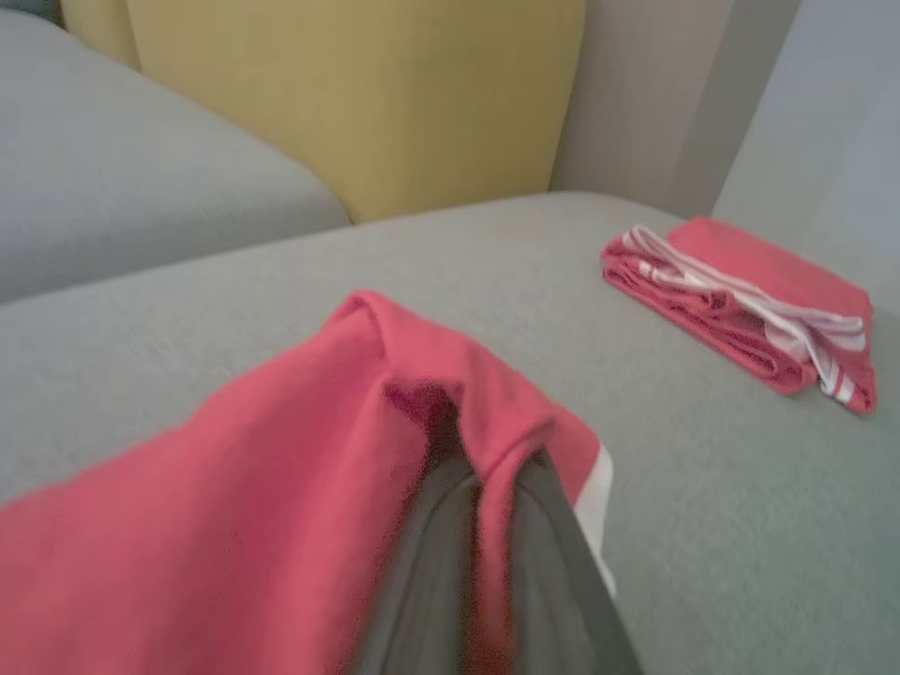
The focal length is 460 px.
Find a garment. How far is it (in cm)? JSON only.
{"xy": [754, 301], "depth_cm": 30.6}
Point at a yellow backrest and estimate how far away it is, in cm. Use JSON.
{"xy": [404, 92], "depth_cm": 50.4}
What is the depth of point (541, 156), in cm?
67.6
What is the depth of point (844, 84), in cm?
66.9
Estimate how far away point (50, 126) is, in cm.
51.6
